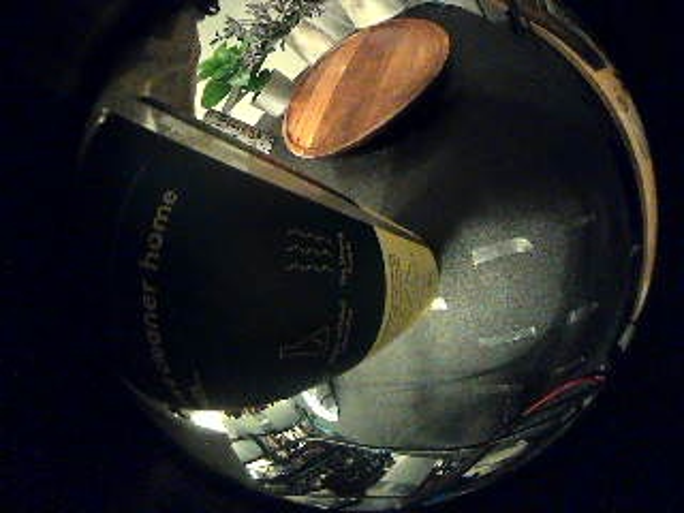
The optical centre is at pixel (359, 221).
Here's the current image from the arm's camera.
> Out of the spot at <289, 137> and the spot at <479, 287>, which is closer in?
the spot at <479, 287>
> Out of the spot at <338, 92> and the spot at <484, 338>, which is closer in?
the spot at <484, 338>
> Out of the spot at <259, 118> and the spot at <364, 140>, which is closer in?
the spot at <364, 140>
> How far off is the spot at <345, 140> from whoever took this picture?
14.2 cm
